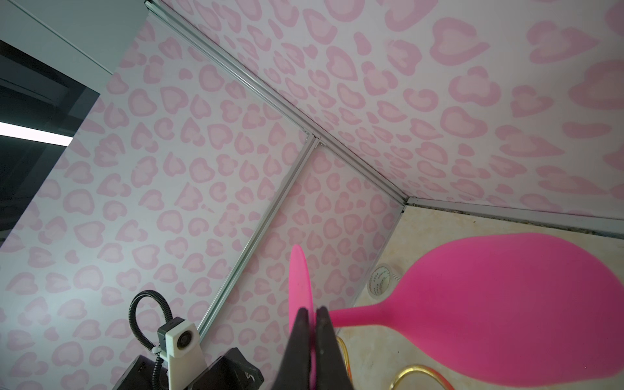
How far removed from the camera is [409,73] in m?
0.342

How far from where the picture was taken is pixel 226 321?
715 millimetres

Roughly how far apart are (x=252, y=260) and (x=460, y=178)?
0.627 metres

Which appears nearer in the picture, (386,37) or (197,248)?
(386,37)

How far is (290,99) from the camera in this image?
0.667 meters

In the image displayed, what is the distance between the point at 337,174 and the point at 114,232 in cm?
69.4

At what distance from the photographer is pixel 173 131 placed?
0.640 metres

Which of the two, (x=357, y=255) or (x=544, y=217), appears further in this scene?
(x=357, y=255)

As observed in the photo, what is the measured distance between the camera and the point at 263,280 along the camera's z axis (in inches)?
28.94

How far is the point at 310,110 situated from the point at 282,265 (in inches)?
18.98

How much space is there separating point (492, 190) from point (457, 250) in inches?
17.95

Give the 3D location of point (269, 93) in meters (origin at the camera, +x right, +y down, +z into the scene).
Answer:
(-0.123, -0.294, 0.669)

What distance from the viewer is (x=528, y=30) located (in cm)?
21.6

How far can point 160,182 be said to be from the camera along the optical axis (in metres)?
0.643

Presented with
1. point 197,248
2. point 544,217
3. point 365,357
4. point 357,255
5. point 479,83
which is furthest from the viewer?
point 357,255

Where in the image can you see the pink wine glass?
(506,304)

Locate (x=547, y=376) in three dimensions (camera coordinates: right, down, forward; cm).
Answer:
(10.4, 7.4, 9.5)

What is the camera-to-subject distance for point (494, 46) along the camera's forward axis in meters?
0.244
